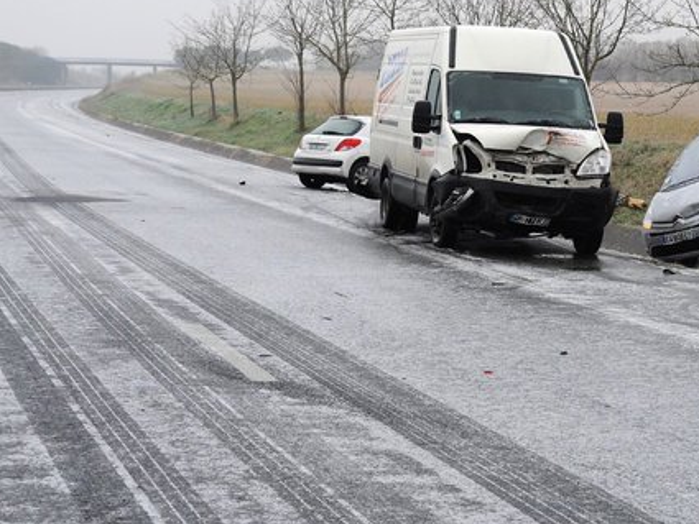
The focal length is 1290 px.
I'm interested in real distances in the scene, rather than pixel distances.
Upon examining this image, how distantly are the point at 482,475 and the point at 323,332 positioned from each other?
138 inches

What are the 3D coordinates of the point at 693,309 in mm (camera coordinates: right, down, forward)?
(2812, 390, 10500)

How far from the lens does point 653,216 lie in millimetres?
14553

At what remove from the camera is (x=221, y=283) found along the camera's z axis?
10.9 meters

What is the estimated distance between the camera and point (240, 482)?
5207 mm

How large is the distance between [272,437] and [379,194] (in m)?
11.3

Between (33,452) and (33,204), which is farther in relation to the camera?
(33,204)

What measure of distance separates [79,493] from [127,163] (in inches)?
956

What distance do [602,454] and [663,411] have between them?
1.05m

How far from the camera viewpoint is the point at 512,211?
13835 mm

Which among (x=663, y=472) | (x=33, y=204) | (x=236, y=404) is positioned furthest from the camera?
(x=33, y=204)

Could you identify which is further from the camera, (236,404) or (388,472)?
(236,404)

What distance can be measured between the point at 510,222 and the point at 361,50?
94.5 ft

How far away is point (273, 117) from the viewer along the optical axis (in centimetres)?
4459

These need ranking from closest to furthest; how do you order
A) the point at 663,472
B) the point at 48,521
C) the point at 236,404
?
the point at 48,521 → the point at 663,472 → the point at 236,404

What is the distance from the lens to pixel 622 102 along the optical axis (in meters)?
70.9

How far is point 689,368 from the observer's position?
7905 mm

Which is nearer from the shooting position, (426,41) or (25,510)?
(25,510)

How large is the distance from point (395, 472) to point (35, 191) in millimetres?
15430

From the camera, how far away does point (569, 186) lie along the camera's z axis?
13954 mm

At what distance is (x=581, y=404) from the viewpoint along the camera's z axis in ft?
22.4

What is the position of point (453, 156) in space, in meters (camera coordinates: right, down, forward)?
(1.14, -1.16, 14.11)

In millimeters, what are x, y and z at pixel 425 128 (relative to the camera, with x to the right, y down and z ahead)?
(852, -1500, 14457)
